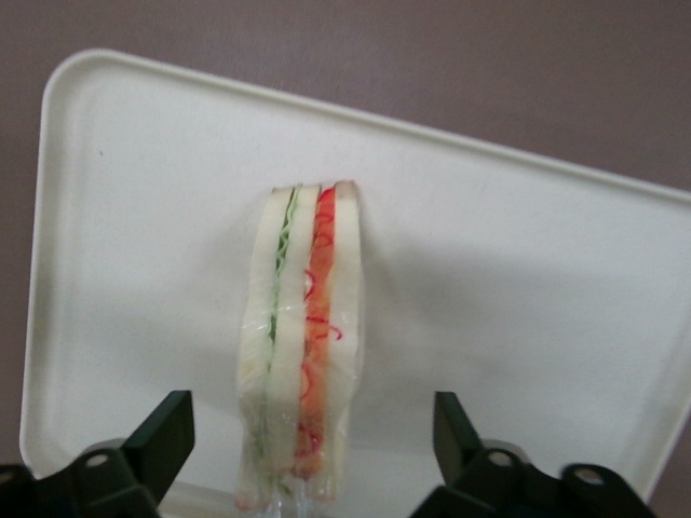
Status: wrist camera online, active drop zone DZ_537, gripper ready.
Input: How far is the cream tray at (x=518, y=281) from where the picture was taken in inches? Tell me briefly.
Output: Along the camera's viewing axis, the cream tray at (x=518, y=281) is 9.2 in out.
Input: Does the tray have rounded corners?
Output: Yes, it does.
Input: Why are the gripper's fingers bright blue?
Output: They aren't blue; they're black.
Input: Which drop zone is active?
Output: DZ_537
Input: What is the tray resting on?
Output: The tray is resting on a brown surface.
